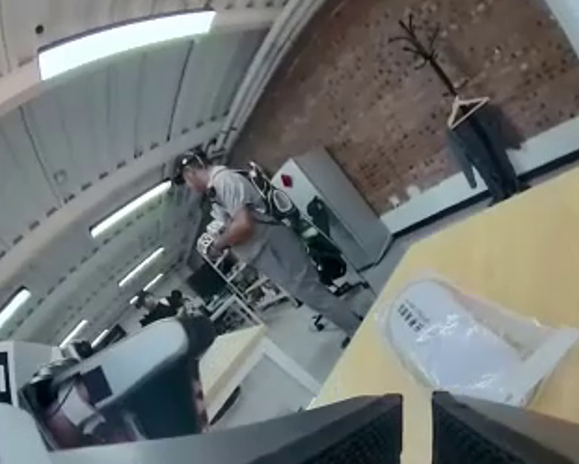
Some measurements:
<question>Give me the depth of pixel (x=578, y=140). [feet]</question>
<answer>4.6 feet.</answer>
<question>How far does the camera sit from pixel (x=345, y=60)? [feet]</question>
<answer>8.8 feet.</answer>
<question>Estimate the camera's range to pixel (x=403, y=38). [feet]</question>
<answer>6.5 feet.</answer>
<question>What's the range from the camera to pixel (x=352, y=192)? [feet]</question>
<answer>11.0 feet.</answer>
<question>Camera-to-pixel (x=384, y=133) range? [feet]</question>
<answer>9.2 feet.</answer>
